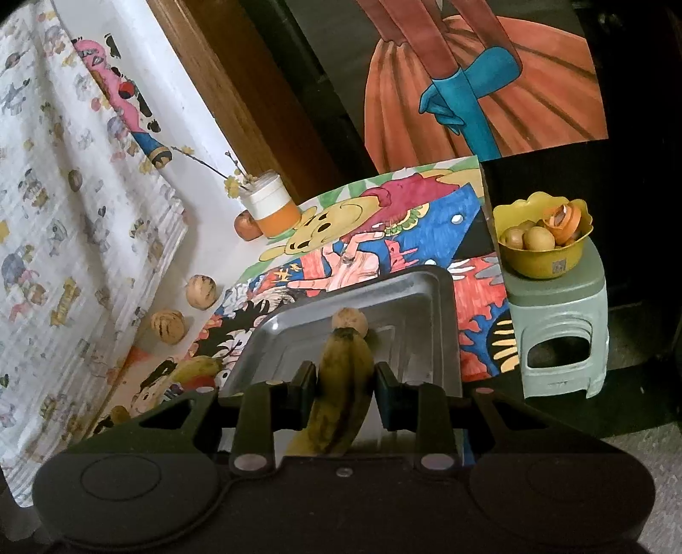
Q: I'd like the distance from the camera to point (458, 317). Report lengths in inches. Roughly is fine.
A: I'd estimate 9 inches.
Q: point (474, 222) vs point (140, 202), which is further away
A: Point (140, 202), by depth.
Q: Along the viewing direction, how far away is point (180, 125) (inches)? Roughly is fine.
A: It's roughly 21 inches from the lens.
Q: Camera-wise, point (233, 362) or point (209, 301), which is closer?
A: Point (233, 362) is nearer.
Q: How much is the distance from point (140, 202) to point (233, 362) (inches)? Roughly is fine.
A: Roughly 13 inches.
